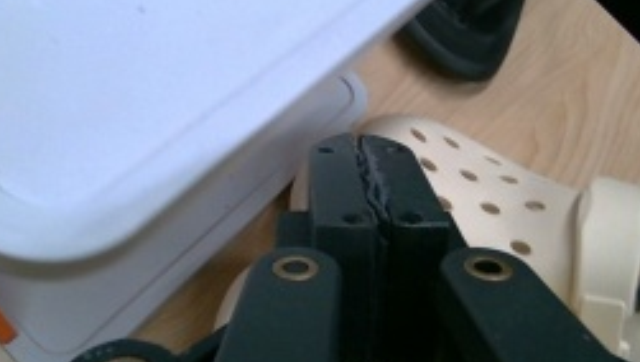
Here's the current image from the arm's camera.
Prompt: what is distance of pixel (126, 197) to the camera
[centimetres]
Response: 10.0 centimetres

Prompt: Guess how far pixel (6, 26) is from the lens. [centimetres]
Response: 10.9 centimetres

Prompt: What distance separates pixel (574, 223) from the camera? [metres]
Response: 0.257 metres

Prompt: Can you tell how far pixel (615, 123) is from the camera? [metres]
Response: 0.452 metres

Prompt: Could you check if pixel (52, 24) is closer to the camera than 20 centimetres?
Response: yes

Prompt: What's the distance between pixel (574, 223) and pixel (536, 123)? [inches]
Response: 6.9 inches

